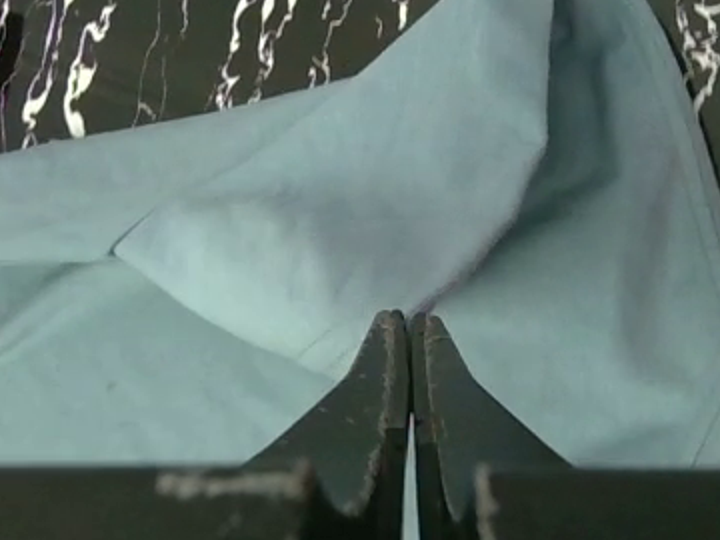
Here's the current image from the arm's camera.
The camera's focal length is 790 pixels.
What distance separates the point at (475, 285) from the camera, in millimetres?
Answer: approximately 297 millimetres
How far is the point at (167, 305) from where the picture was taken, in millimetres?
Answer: approximately 403 millimetres
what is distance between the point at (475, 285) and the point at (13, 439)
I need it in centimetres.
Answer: approximately 30.9 centimetres
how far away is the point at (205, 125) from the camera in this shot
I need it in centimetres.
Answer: approximately 37.6 centimetres
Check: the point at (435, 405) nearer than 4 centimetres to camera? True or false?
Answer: false
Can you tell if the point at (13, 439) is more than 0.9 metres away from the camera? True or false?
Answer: false
